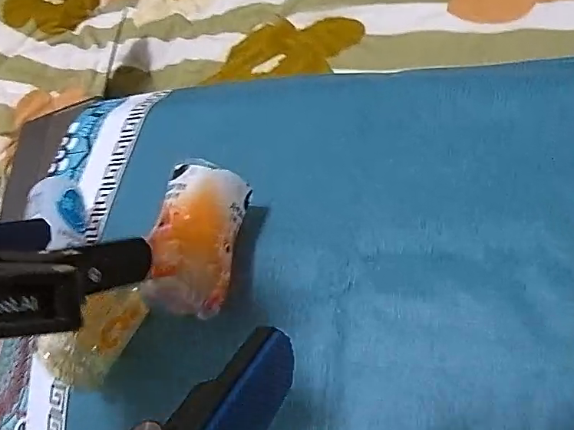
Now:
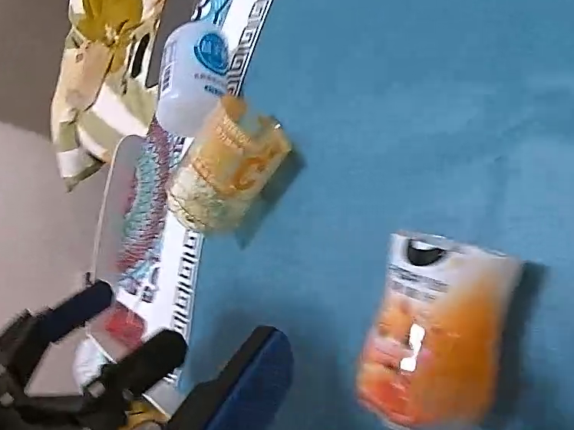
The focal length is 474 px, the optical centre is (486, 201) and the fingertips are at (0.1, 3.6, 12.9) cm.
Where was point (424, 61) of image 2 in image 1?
[267, 228]
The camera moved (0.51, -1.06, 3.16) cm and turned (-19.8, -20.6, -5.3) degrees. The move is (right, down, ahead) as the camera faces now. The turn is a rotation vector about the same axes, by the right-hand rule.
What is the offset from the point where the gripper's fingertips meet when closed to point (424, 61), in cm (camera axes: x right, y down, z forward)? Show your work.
Same point in image 1: (267, 228)
Lens distortion: too large to triangulate
Depth by eye: about 27.1 cm
Right of the camera: about -3.6 cm
Down from the camera: about -8.3 cm
From the fingertips = (right, down, depth) - fingertips = (-3.6, -8.3, 27.1) - (0.1, 3.6, 12.9) = (-3.7, -11.9, 14.2) cm
Would the fingertips close on that exact spot? no
